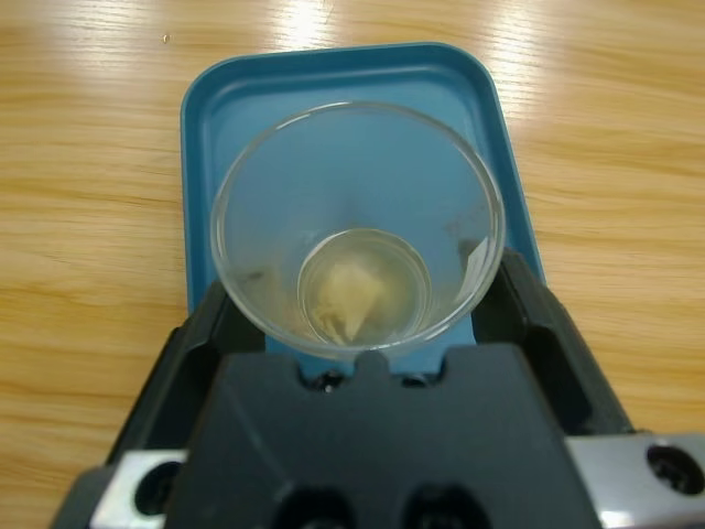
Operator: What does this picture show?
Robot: A black gripper is at a clear cup with a little cloudy liquid and something pale in the bottom, with a blue tray beneath it on a wooden surface.
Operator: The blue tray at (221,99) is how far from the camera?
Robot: 18.2 cm
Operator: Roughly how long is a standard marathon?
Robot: About 42 kilometres
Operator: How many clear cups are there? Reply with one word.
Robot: One
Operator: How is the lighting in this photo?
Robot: It is evenly lit, with some bright reflections on the wood near the top.
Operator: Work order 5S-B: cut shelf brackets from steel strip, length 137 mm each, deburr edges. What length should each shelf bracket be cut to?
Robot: Each bracket should be cut to 137 mm.
